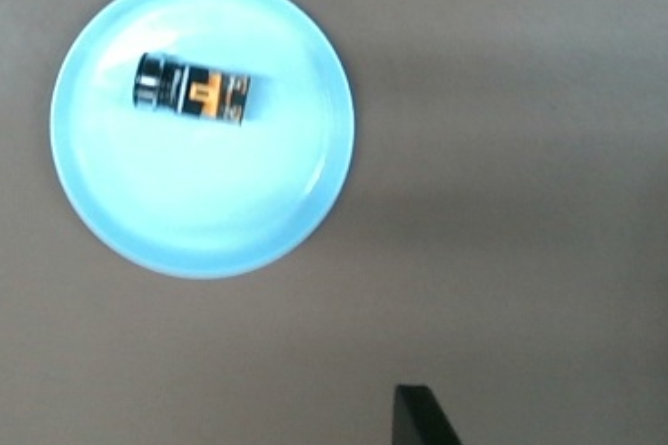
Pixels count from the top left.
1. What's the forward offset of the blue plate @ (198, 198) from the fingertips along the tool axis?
approximately 287mm
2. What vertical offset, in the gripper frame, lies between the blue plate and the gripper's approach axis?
up by 10mm
